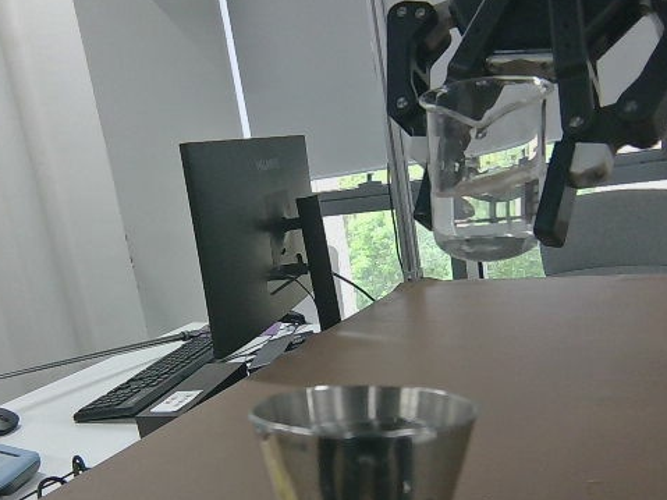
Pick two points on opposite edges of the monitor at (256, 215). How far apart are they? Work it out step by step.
Actual span ≈ 31.1 cm
Edge pixels: (244, 139), (274, 320)
Apparent span = √((274 - 244)² + (320 - 139)²) = 183 px
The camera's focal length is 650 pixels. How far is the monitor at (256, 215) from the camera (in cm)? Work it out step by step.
Depth = focal length × actual span / apparent span = 650 × 31.1 / 183 = 110.5 cm
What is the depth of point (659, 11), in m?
0.245
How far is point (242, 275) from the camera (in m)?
1.030
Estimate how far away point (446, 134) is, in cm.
24.7
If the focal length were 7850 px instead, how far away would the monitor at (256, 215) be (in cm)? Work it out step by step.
Depth = focal length × actual span / apparent span = 7850 × 31.1 / 183 = 1334.1 cm
